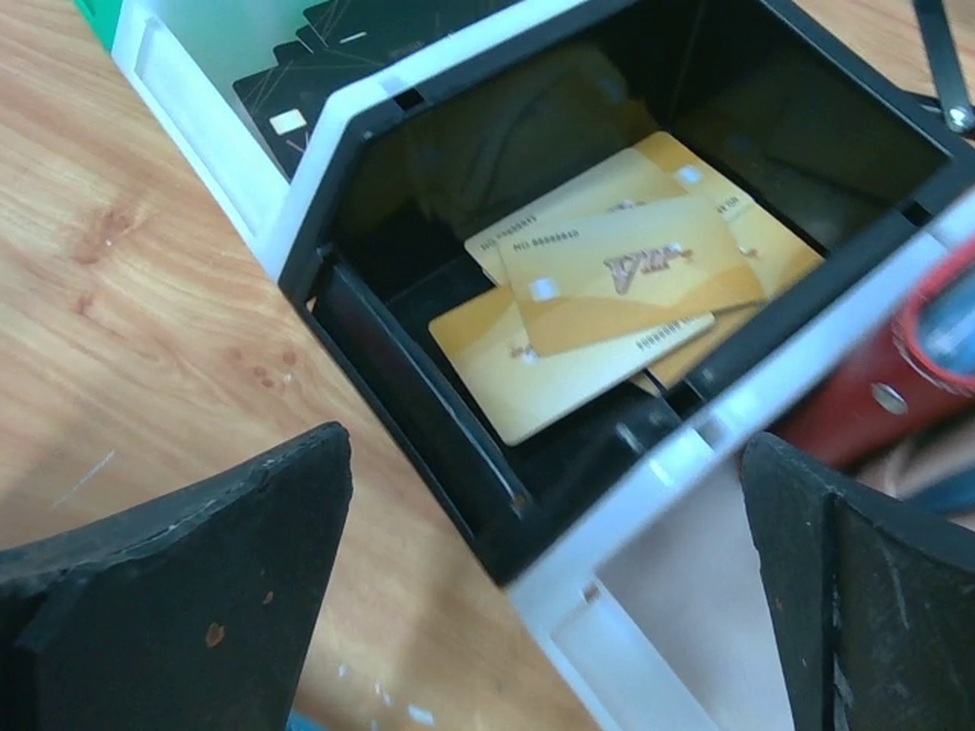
If the image were rotated 180 degrees, which side of the dark red wallet would the gold-tan card @ column 617, row 273 be on, right or left?
A) right
B) left
Answer: A) right
If the lens is focused on the dark red wallet, should I tell the photographer to turn the focus nearer or farther to sharpen the gold-tan card @ column 617, row 273?
A) nearer
B) farther
Answer: B) farther
If the only one of the dark red wallet and the gold-tan card @ column 617, row 273 left unmoved is the one nearest the lens, is the gold-tan card @ column 617, row 273 left unmoved?
A) no
B) yes
Answer: A) no
On a round trip from its current spot to the dark red wallet and back, does the gripper's outbound leg head left in the camera view?
A) yes
B) no
Answer: B) no
Reading the image from its top edge downward, does the gold-tan card @ column 617, row 273 come after the dark red wallet?
A) yes
B) no
Answer: B) no
